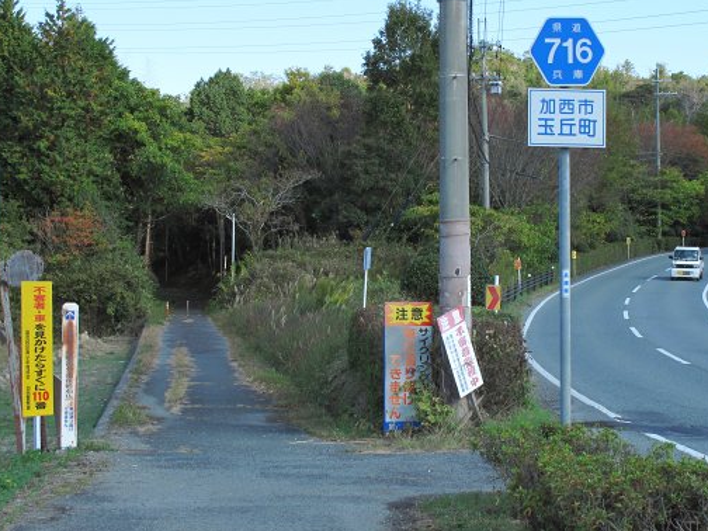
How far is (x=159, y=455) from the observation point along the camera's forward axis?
36.7 ft

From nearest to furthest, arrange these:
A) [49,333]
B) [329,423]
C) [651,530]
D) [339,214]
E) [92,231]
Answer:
[651,530]
[49,333]
[329,423]
[92,231]
[339,214]

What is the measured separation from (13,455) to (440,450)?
14.9ft

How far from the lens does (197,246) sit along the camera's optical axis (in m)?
74.8

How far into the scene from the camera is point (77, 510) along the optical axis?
803cm

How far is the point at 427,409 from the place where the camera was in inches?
459

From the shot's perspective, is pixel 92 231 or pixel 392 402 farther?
pixel 92 231

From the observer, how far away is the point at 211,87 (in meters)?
66.9

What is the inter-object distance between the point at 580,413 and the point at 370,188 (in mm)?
36617

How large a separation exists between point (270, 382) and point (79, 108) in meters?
30.7

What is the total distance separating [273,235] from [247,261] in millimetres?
7524

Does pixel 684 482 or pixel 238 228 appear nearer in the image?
pixel 684 482

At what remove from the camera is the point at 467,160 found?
1223 cm

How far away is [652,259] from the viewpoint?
68.1m

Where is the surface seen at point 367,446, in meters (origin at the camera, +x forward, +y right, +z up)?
(11.55, 0.15, -2.04)

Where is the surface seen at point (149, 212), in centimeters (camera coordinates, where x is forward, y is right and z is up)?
(5947, -1191, 308)

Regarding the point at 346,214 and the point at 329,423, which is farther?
the point at 346,214

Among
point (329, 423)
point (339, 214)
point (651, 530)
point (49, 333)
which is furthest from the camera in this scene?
point (339, 214)

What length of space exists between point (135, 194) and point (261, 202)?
1039 cm

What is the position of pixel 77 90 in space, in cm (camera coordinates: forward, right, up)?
(4783, -1296, 822)

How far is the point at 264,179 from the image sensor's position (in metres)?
53.8

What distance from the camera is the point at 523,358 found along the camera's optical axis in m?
12.7

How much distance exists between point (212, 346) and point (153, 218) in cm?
3055
